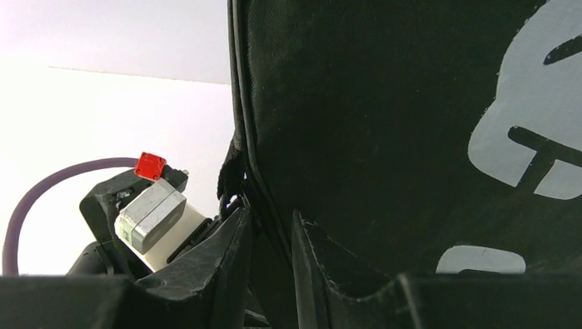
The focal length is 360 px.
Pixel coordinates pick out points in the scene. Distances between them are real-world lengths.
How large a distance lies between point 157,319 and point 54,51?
1000 millimetres

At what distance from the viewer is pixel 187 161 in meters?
0.872

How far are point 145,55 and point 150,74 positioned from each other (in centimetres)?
7.8

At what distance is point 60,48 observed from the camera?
2.699ft

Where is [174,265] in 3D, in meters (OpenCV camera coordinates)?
(-0.027, 0.024, 0.083)

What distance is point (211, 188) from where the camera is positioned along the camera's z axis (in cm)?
86.1

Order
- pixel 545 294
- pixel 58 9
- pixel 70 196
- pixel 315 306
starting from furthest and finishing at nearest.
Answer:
pixel 70 196 > pixel 58 9 > pixel 315 306 > pixel 545 294

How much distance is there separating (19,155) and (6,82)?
0.647 ft

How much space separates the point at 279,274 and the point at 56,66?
3.172ft

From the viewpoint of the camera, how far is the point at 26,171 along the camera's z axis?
0.797 metres

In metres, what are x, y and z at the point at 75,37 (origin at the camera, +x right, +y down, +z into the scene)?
(-0.481, -0.284, 0.786)

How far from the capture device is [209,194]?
85.9 centimetres

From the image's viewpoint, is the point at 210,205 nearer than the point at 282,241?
No

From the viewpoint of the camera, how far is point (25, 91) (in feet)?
2.787

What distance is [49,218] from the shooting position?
76.1 centimetres

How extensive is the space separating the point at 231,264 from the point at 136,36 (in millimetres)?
825

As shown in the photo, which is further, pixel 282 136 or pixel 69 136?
pixel 69 136

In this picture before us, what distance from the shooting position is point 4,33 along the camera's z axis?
777 mm

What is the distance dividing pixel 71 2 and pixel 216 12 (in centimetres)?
28.3

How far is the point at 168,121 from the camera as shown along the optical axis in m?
0.892

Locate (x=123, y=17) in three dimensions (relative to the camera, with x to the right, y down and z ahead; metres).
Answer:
(-0.345, -0.302, 0.731)

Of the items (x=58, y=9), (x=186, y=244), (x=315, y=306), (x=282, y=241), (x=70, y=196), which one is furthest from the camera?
(x=70, y=196)
